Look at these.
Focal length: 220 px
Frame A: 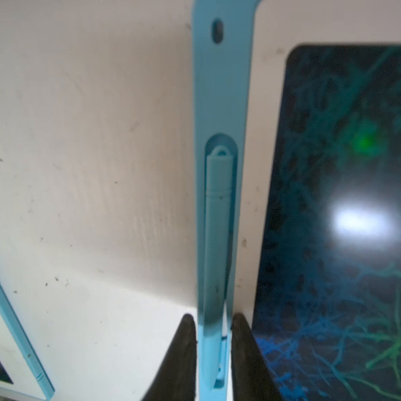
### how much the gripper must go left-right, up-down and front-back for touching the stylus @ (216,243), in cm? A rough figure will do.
Right by 0cm, up by 4cm, forward by 1cm.

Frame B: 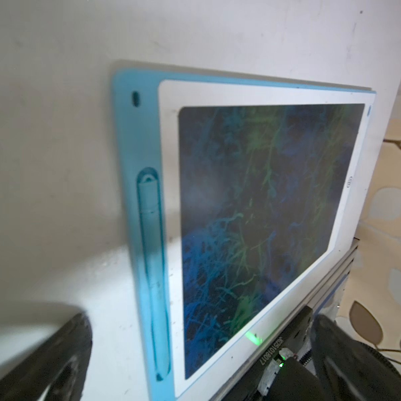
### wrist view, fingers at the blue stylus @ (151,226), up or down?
Up.

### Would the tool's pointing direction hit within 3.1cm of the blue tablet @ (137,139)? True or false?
False.

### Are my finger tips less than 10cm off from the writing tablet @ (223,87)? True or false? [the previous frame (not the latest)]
True.

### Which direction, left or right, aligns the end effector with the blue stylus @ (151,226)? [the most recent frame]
Left.

